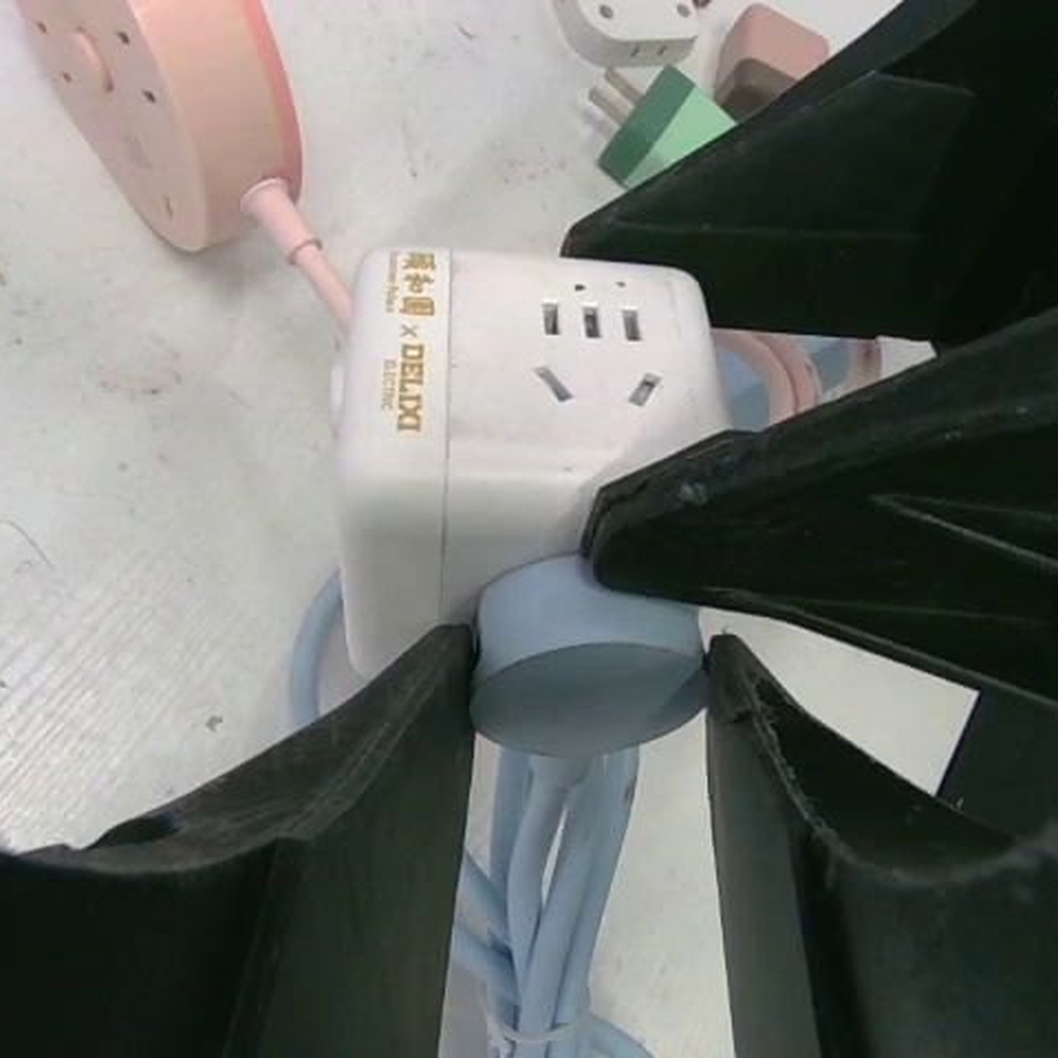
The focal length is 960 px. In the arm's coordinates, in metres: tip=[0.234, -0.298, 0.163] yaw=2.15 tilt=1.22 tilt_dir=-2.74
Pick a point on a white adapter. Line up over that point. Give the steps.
White adapter: at (527, 384)
Where the gripper would land: (590, 648)
Gap right in the image ≈ -0.018 m
Gap up in the image ≈ 0.035 m
Image right, in the arm's axes = (cos(yaw), sin(yaw)) = (cos(2.15), sin(2.15)) = (-0.547, 0.837)
Image up, in the arm's axes = (-sin(yaw), cos(yaw)) = (-0.837, -0.547)
Move = gap right × image right + gap up × image up = -0.018 × (-0.547, 0.837) + 0.035 × (-0.837, -0.547) = (-0.019, -0.034) m
New position = tip + move = (0.234, -0.298) + (-0.019, -0.034) = (0.215, -0.332) m
Distance to move = √((-0.019)² + (-0.034)²) = 0.039 m
Lined up to begin with (within 0.02 m)? 0.039 ≥ 0.02, so no
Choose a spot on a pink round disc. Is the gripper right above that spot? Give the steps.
Pink round disc: at (164, 67)
Where the gripper would land: (590, 648)
Gap right in the image ≈ -0.078 m
Gap up in the image ≈ 0.136 m
Image right, in the arm's axes = (cos(yaw), sin(yaw)) = (cos(2.15), sin(2.15)) = (-0.547, 0.837)
Image up, in the arm's axes = (-sin(yaw), cos(yaw)) = (-0.837, -0.547)
Move = gap right × image right + gap up × image up = -0.078 × (-0.547, 0.837) + 0.136 × (-0.837, -0.547) = (-0.071, -0.140) m
New position = tip + move = (0.234, -0.298) + (-0.071, -0.140) = (0.163, -0.438) m
Distance to move = √((-0.071)² + (-0.140)²) = 0.157 m
Lined up (within 0.02 m)? 0.157 ≥ 0.02, so no
